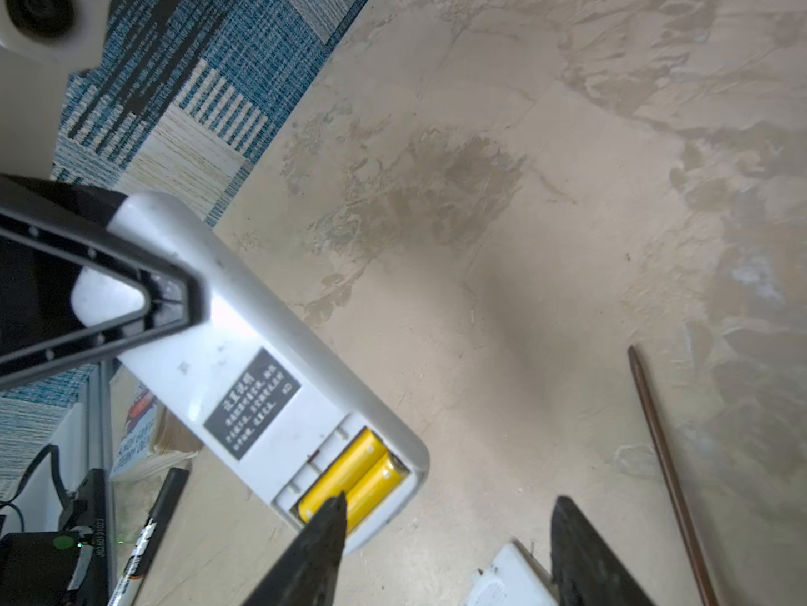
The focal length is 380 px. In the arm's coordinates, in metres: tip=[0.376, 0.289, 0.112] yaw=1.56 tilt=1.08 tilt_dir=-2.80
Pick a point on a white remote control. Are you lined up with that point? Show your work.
White remote control: pixel (242, 373)
Spot straight below the gripper: (563, 526)
Gap right in the picture ≈ -0.060 m
Gap up in the picture ≈ 0.040 m
Picture right, in the arm's axes = (cos(yaw), sin(yaw)) = (cos(1.56), sin(1.56)) = (0.011, 1.000)
Picture up, in the arm's axes = (-sin(yaw), cos(yaw)) = (-1.000, 0.011)
Move = gap right * picture right + gap up * picture up = -0.060 * (0.011, 1.000) + 0.040 * (-1.000, 0.011) = (-0.041, -0.060) m
Target = tip + move = (0.376, 0.289) + (-0.041, -0.060) = (0.335, 0.229) m
Distance to move = sqrt((-0.041)^2 + (-0.060)^2) = 0.073 m
Lined up (within 0.02 m)? 0.073 >= 0.02, so no
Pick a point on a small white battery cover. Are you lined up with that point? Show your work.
Small white battery cover: pixel (503, 604)
Spot straight below the gripper: (563, 526)
Gap right in the picture ≈ -0.030 m
Gap up in the picture ≈ -0.028 m
Picture right, in the arm's axes = (cos(yaw), sin(yaw)) = (cos(1.56), sin(1.56)) = (0.011, 1.000)
Picture up, in the arm's axes = (-sin(yaw), cos(yaw)) = (-1.000, 0.011)
Move = gap right * picture right + gap up * picture up = -0.030 * (0.011, 1.000) + (-0.028) * (-1.000, 0.011) = (0.028, -0.030) m
Target = tip + move = (0.376, 0.289) + (0.028, -0.030) = (0.404, 0.259) m
Distance to move = sqrt(0.028^2 + (-0.030)^2) = 0.041 m
Lined up (within 0.02 m)? 0.041 >= 0.02, so no
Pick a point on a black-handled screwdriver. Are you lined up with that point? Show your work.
Black-handled screwdriver: pixel (670, 476)
Spot straight below the gripper: (563, 526)
Gap right in the picture ≈ 0.047 m
Gap up in the picture ≈ 0.017 m
Picture right, in the arm's axes = (cos(yaw), sin(yaw)) = (cos(1.56), sin(1.56)) = (0.011, 1.000)
Picture up, in the arm's axes = (-sin(yaw), cos(yaw)) = (-1.000, 0.011)
Move = gap right * picture right + gap up * picture up = 0.047 * (0.011, 1.000) + 0.017 * (-1.000, 0.011) = (-0.016, 0.047) m
Target = tip + move = (0.376, 0.289) + (-0.016, 0.047) = (0.360, 0.336) m
Distance to move = sqrt((-0.016)^2 + 0.047^2) = 0.050 m
Lined up (within 0.02 m)? 0.050 >= 0.02, so no
